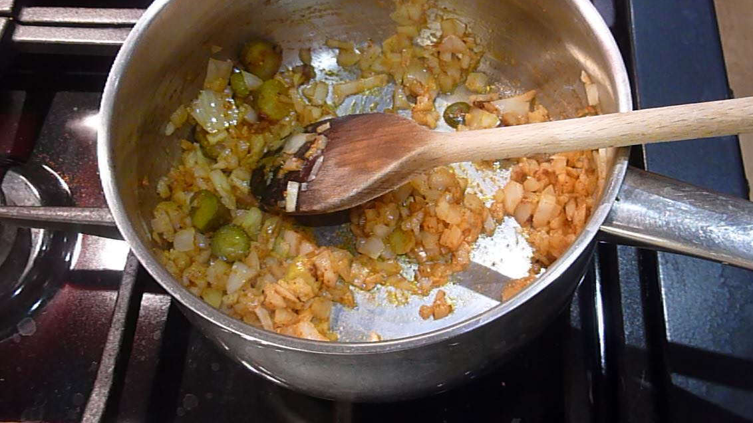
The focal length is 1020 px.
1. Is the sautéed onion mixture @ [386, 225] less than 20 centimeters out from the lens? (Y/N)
N
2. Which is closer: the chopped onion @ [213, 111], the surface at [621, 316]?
surface at [621, 316]
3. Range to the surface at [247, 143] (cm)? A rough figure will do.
38
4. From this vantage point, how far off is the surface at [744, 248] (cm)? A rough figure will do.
28
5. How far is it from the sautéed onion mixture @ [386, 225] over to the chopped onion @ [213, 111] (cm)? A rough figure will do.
8
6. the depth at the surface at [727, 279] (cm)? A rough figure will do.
31
